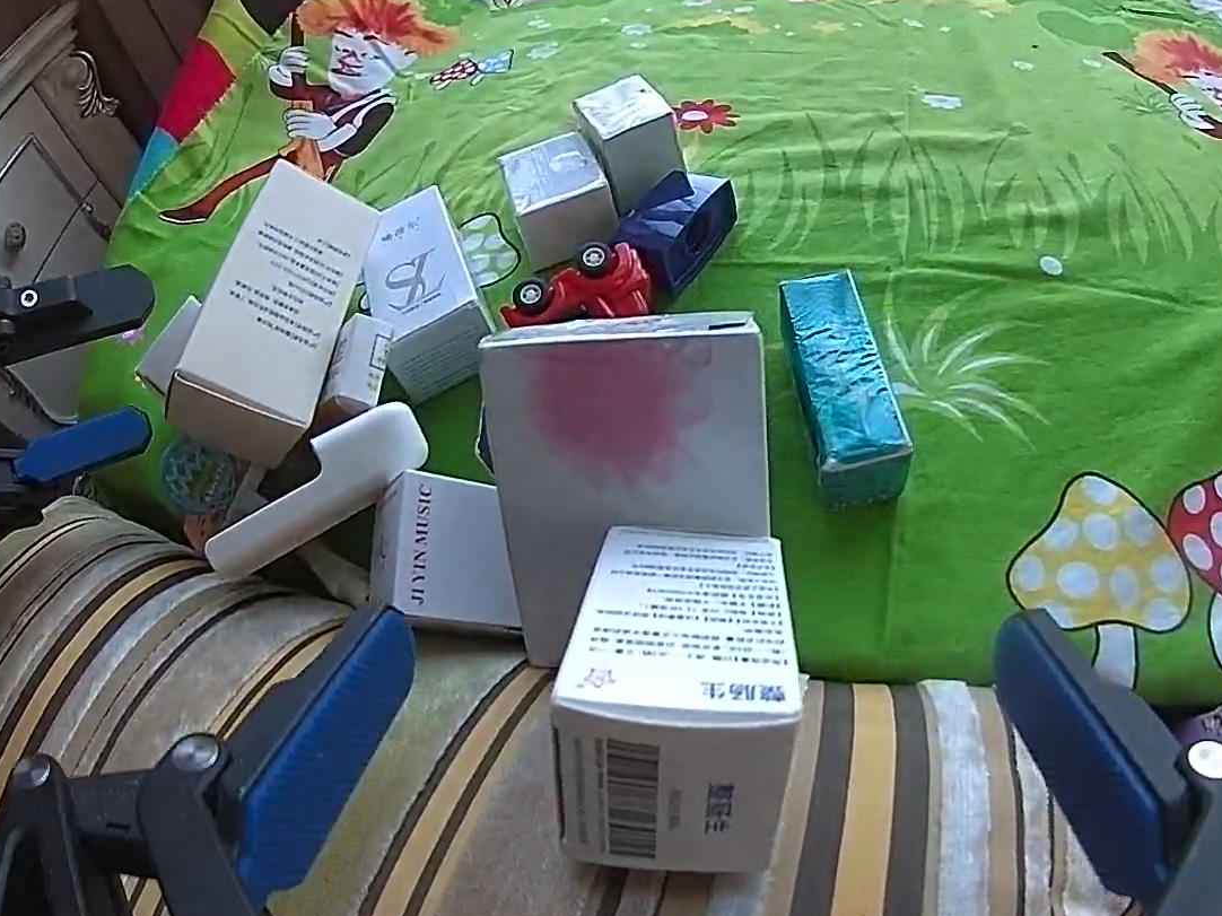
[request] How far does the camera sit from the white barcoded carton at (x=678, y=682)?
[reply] 10 centimeters
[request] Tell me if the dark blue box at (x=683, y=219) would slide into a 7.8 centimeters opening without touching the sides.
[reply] yes
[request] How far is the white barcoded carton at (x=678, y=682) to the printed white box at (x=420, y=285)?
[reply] 19 centimeters
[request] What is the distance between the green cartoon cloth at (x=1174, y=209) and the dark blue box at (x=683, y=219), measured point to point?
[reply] 23 centimeters
